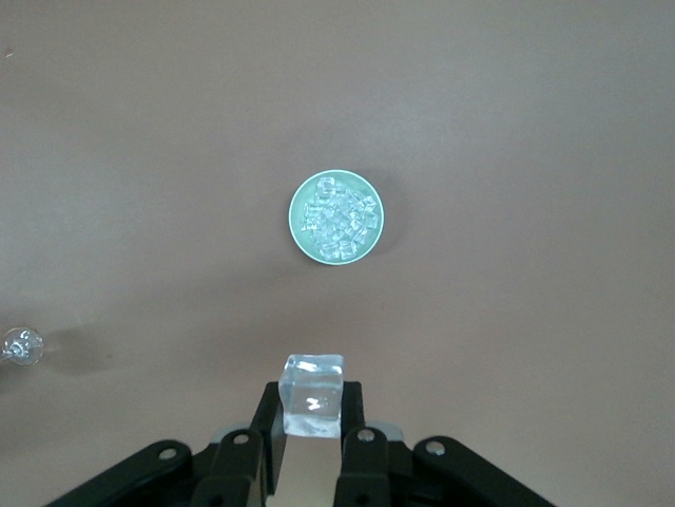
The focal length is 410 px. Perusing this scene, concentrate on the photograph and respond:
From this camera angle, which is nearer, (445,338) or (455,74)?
(455,74)

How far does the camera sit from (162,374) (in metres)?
0.680

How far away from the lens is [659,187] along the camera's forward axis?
0.604 m

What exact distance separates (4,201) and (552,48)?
86.3 cm

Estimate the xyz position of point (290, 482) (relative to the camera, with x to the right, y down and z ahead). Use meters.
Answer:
(-0.086, 0.394, 0.705)

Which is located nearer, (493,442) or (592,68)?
(592,68)

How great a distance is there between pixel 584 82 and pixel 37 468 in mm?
1097

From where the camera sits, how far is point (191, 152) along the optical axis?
24.37 inches

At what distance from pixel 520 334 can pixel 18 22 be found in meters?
0.893

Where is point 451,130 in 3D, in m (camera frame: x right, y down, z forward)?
(0.165, -0.184, 0.601)

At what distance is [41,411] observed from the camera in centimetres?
69.9

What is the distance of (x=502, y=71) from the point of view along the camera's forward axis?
585mm

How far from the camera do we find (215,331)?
0.664 m

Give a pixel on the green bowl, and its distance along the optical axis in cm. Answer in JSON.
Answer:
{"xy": [335, 220], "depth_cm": 59.4}

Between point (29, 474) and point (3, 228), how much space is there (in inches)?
17.30

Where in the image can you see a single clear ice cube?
[314, 395]

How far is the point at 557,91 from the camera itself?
1.925 ft

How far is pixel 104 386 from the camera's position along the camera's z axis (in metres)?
0.687

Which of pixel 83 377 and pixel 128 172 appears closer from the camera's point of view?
pixel 128 172
